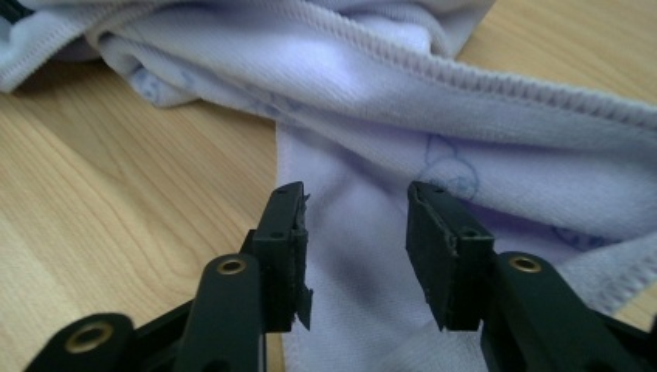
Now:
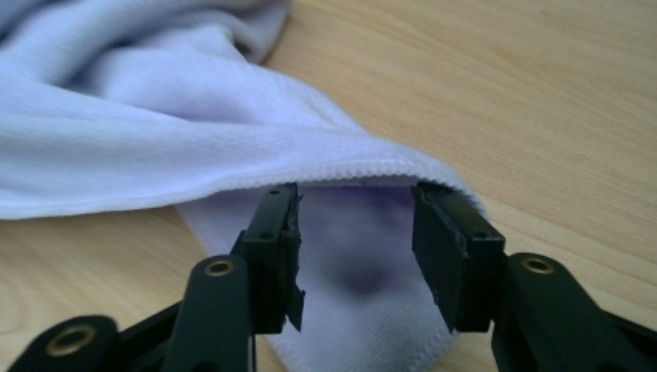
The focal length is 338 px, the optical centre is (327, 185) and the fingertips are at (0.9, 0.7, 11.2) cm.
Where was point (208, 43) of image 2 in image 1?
[410, 40]
